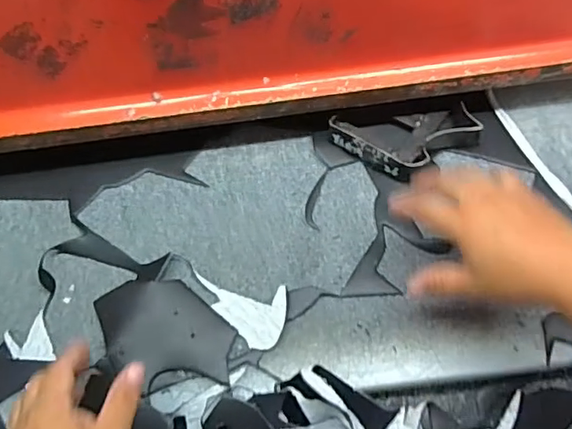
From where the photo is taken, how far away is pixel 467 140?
0.54 metres

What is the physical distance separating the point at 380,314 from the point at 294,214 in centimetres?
13.1

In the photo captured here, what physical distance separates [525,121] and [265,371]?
379 millimetres

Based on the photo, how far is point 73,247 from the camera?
52.9 centimetres

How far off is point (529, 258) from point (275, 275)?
231 millimetres

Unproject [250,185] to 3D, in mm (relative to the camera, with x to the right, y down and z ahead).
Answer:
(-37, -30, 549)

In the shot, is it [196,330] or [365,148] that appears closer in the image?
[196,330]

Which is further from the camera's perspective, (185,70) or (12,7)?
(185,70)

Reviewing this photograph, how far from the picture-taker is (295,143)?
568 millimetres

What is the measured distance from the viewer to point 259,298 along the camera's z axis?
0.49 metres

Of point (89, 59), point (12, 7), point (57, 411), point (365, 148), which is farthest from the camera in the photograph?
point (365, 148)

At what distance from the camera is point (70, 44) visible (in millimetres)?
457

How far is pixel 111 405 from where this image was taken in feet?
1.27

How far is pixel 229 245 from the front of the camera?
52.1 centimetres

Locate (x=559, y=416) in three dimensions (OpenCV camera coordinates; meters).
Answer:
(0.241, 0.178, 0.451)

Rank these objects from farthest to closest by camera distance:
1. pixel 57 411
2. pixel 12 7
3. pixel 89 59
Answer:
pixel 89 59
pixel 12 7
pixel 57 411

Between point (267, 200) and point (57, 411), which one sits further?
point (267, 200)

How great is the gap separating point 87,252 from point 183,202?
104 millimetres

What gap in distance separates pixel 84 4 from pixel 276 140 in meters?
0.23

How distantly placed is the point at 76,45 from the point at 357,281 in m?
0.32

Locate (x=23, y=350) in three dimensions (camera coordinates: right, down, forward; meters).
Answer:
(-0.233, 0.121, 0.481)

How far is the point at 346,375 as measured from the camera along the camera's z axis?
45.1cm

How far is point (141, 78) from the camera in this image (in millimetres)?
497
